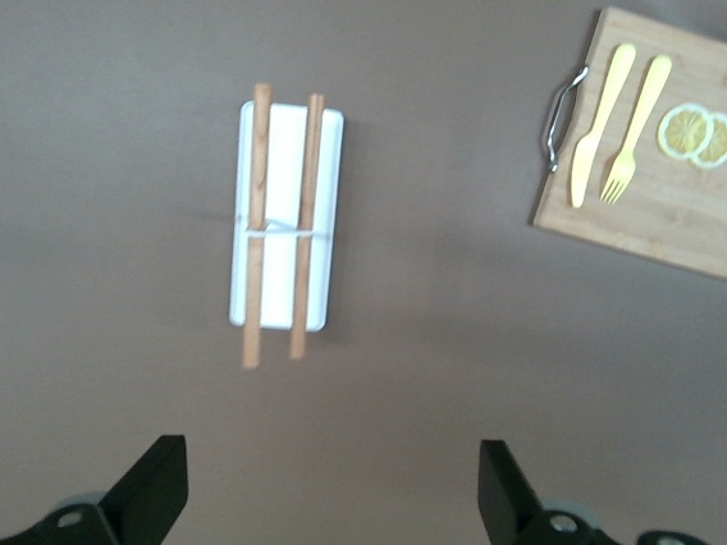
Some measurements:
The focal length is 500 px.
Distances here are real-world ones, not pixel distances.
the point at x=231, y=47 → the point at x=190, y=225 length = 0.189 m.
the point at x=19, y=207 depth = 0.521 m.
camera range to the point at x=92, y=320 = 0.549 m.
the point at x=231, y=47 camera range = 0.508 m.
further back: the point at x=81, y=534 or the point at x=190, y=225 = The point at x=190, y=225.
the point at x=465, y=152 ↔ the point at x=81, y=534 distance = 0.511 m.
